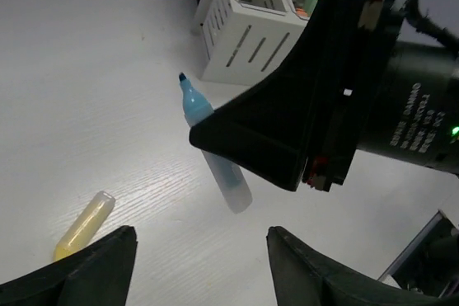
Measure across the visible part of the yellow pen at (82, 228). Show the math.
Real span: about 2.5 cm
Opposite edges: (74, 222), (92, 236)
Apparent span = sqrt((92 - 74)^2 + (236 - 222)^2) = 23 px
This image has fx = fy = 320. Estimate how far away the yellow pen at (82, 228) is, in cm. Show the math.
Distance = focal length * real span / apparent span = 320 * 2.5 / 23 = 34.8 cm
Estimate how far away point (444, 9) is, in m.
0.609
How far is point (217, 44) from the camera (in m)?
0.448
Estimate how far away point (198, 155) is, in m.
0.447
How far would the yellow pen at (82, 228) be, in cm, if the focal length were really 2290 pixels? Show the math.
Distance = focal length * real span / apparent span = 2290 * 2.5 / 23 = 248.9 cm
